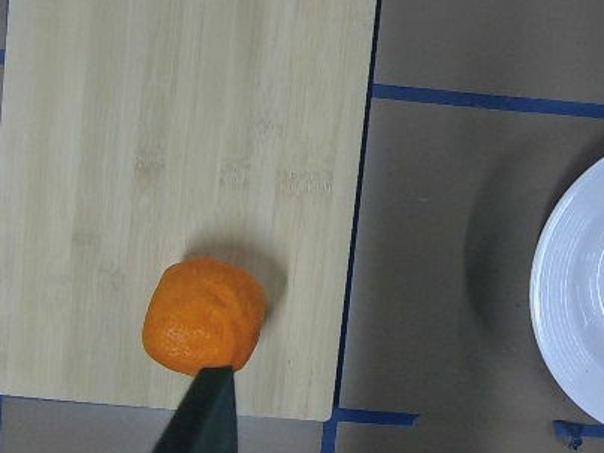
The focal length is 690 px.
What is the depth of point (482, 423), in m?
0.518
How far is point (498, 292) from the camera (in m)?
0.509
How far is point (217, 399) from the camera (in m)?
0.133
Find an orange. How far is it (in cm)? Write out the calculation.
Position in the image: (208, 304)
Edges: (186, 373), (223, 262)
Size in pixels = sqrt((223 - 186)^2 + (373 - 262)^2) = 117 px
Real size ≈ 7.0 cm
Depth = focal length * real size / size in pixels = 690 * 7.0 / 117 = 41.3 cm
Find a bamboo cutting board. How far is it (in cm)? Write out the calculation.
Position in the image: (181, 117)
Edges: (0, 150), (355, 183)
Size in pixels = sqrt((355 - 0)^2 + (183 - 150)^2) = 357 px
Real size ≈ 24.3 cm
Depth = focal length * real size / size in pixels = 690 * 24.3 / 357 = 47.0 cm
